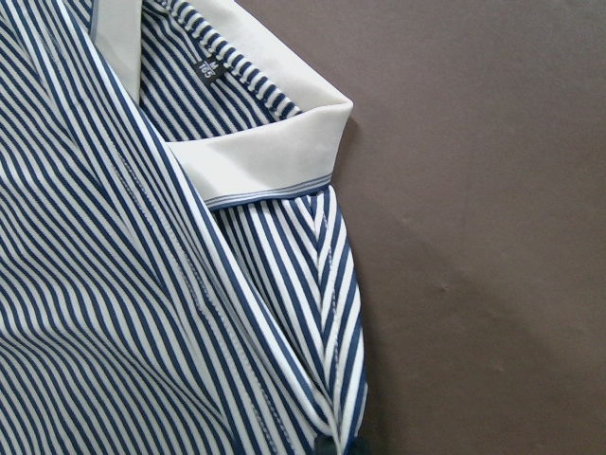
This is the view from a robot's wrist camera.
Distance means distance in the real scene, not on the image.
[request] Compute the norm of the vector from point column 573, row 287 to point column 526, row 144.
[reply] 6.7 cm
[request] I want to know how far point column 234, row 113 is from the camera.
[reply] 23.2 cm
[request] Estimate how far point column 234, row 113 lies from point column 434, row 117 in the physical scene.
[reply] 10.3 cm
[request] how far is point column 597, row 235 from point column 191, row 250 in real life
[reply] 18.1 cm
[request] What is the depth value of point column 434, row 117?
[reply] 21.5 cm
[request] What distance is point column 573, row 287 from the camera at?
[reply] 19.0 cm
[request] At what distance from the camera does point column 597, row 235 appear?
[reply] 19.1 cm
